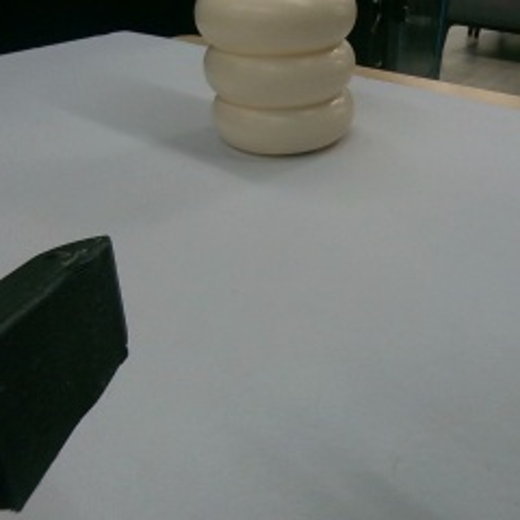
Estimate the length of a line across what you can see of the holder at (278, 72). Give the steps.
True size ≈ 9.4 cm
Opposite edges: (206, 78), (349, 78)
Apparent size = 349 - 206 = 143 px
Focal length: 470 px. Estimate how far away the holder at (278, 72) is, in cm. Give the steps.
Distance = focal length × true size / apparent size = 470 × 9.4 / 143 = 30.9 cm
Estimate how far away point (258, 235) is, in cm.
24.8
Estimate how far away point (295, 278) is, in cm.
21.9
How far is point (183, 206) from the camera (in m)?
0.27
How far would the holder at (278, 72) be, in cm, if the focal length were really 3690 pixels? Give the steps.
Distance = focal length × true size / apparent size = 3690 × 9.4 / 143 = 242.6 cm
